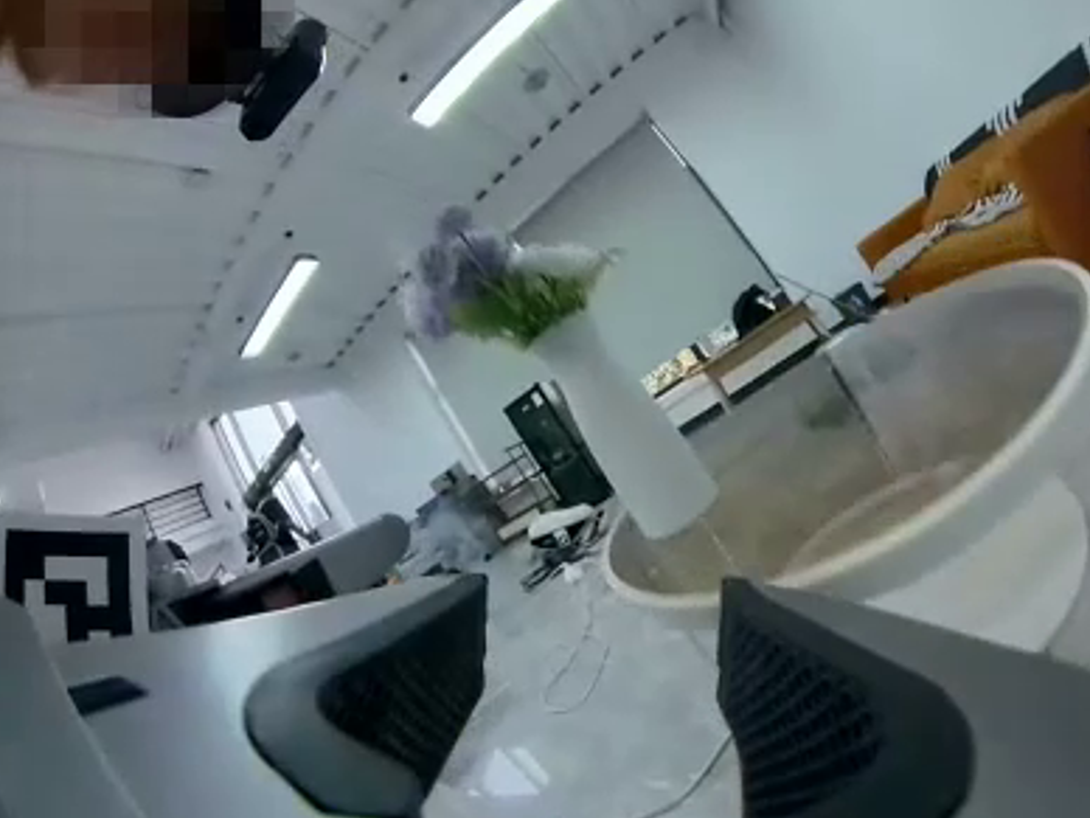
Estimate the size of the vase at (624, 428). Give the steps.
Physical size ≈ 22.2 cm
Edges: (558, 328), (687, 522)
Size in pixels = √((687 - 558)² + (522 - 328)²) = 233 px
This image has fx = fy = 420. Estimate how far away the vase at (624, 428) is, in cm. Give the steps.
Depth = focal length · physical size / size in pixels = 420 · 22.2 / 233 = 40.0 cm
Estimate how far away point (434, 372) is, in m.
4.249
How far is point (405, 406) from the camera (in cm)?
436.9
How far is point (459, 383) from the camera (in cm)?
419.0
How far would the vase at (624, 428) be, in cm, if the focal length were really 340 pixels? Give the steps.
Depth = focal length · physical size / size in pixels = 340 · 22.2 / 233 = 32.4 cm
